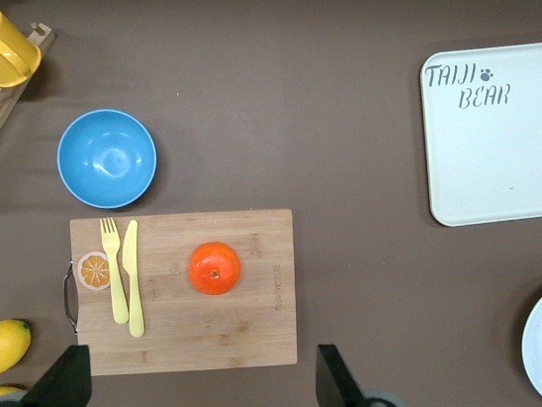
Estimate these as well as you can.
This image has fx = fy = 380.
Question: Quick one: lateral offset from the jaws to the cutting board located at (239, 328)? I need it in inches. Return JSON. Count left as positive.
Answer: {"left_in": -1.0}

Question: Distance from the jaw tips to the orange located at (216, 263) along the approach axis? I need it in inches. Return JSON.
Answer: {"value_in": 14.0}

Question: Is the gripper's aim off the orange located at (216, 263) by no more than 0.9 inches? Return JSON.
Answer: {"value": false}

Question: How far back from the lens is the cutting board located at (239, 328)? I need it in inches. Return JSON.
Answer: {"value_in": 22.7}

